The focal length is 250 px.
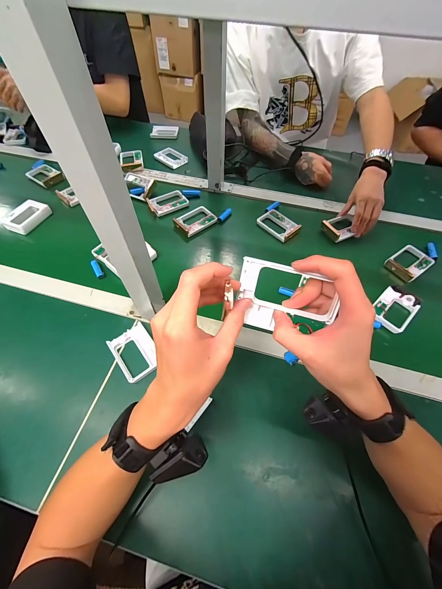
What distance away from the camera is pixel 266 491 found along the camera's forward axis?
1.136 ft

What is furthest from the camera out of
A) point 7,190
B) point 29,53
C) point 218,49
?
point 7,190

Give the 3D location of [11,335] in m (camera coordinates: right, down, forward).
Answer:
(-0.391, 0.076, 0.459)

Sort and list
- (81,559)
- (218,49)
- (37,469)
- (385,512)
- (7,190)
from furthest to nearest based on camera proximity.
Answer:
(7,190) > (218,49) > (37,469) > (385,512) > (81,559)

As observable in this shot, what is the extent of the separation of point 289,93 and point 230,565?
114.6cm

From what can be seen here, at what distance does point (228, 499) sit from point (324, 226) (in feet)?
1.942

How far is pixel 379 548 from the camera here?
11.36 inches

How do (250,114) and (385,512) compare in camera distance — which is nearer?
(385,512)

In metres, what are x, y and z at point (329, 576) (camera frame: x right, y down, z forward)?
(0.128, 0.334, 0.291)

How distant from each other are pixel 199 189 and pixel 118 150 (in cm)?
33.8

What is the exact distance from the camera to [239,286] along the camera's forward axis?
0.781 ft

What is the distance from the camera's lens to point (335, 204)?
679 mm

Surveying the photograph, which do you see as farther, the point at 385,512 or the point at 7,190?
the point at 7,190

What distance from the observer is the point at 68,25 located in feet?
0.544

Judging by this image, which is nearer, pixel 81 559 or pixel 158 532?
pixel 81 559

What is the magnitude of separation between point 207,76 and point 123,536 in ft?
2.611

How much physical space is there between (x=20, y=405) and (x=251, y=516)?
1.319 ft

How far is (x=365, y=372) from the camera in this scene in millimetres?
218

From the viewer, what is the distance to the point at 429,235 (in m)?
0.641

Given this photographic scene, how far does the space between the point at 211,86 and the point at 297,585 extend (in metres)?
0.827

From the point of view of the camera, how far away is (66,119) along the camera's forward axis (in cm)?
18.7

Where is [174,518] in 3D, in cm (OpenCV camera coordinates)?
(-6.3, 30.5, 33.4)

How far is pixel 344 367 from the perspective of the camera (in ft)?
0.693
